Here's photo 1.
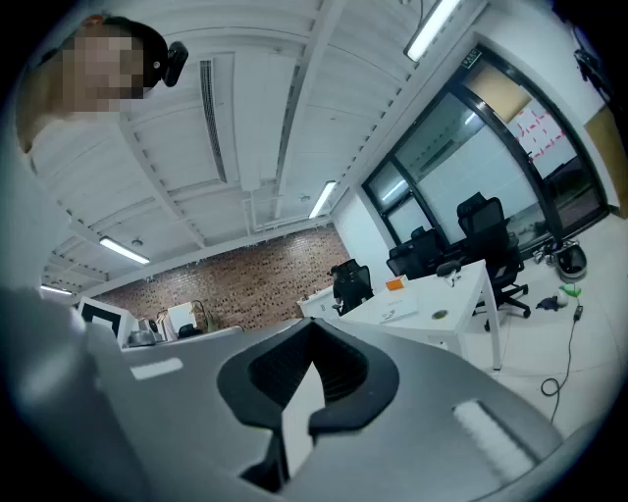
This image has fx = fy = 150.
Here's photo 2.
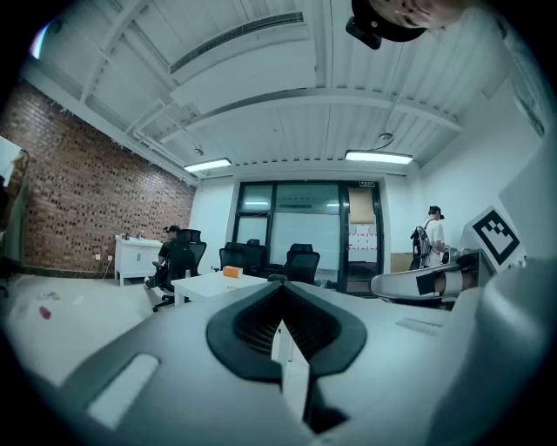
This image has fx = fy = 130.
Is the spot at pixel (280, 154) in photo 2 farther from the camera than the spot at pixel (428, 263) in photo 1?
Yes
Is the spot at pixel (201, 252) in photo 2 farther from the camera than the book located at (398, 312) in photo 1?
Yes
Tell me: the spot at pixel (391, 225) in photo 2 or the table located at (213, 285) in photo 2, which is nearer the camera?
The table located at (213, 285) in photo 2
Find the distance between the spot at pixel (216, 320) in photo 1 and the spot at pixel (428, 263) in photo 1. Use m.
3.89 m
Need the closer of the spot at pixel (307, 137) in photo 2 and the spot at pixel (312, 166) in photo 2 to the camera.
The spot at pixel (307, 137) in photo 2
